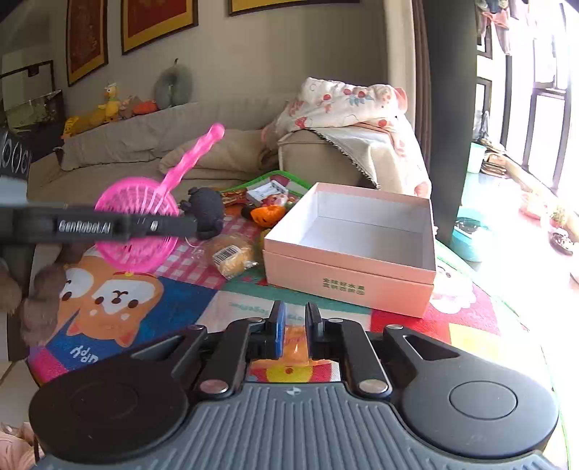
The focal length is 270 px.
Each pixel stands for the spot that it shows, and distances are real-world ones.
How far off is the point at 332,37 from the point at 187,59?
84.0cm

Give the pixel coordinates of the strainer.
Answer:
(140, 255)

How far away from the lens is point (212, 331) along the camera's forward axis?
277mm

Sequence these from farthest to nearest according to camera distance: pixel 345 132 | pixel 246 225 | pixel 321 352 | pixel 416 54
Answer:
pixel 416 54
pixel 345 132
pixel 246 225
pixel 321 352

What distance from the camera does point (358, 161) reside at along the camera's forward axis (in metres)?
0.478

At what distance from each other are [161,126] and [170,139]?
0.109 m

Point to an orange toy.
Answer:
(268, 215)

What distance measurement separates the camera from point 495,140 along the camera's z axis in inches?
101.00

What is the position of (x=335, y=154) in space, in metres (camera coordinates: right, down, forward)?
(0.085, -0.181, 0.522)

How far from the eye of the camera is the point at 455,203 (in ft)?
3.300

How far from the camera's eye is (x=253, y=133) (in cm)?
94.1

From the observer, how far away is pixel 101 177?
1.165 meters

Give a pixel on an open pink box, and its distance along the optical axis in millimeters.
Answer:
(351,260), 273 millimeters

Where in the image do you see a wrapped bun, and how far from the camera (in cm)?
(232, 255), 32.3 cm

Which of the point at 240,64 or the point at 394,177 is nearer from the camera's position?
the point at 394,177

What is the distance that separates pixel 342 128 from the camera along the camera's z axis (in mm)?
566

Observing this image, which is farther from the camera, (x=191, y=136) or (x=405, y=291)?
(x=191, y=136)

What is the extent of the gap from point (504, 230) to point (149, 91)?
2.528m

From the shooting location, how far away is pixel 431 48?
64.8cm

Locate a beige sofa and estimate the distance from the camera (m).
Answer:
(326, 159), 0.535 m

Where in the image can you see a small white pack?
[266, 192]

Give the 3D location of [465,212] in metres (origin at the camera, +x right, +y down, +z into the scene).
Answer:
(0.984, -0.179, 1.314)

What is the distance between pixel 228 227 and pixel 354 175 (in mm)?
274
